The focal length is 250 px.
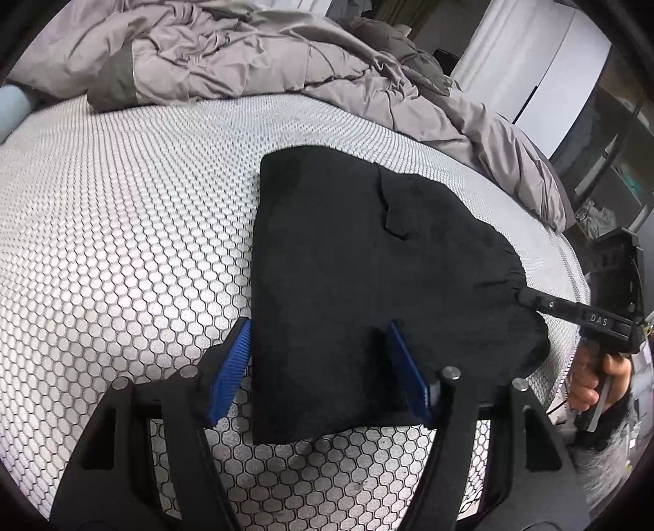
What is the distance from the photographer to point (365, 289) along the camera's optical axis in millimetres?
159

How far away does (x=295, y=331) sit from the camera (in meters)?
0.130

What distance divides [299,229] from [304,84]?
52.8 cm

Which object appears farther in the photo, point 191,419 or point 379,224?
point 379,224

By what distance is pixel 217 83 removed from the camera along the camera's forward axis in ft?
1.268

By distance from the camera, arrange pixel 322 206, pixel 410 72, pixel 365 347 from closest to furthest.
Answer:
1. pixel 365 347
2. pixel 322 206
3. pixel 410 72

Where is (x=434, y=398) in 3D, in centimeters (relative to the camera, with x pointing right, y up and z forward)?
(3.6, -4.2, 6.5)

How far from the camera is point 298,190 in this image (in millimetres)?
192

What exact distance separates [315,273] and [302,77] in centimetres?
55.3

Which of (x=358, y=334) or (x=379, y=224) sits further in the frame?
(x=379, y=224)

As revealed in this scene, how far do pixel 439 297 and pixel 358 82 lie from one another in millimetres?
613

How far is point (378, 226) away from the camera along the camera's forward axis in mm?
196

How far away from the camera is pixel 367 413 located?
11.1cm

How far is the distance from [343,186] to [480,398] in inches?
7.21

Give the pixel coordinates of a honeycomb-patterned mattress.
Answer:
(122, 245)

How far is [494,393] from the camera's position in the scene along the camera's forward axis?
2.44 inches

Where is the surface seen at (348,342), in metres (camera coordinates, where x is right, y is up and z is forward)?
(0.016, -0.043, 0.133)

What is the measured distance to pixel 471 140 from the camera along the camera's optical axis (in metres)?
0.590
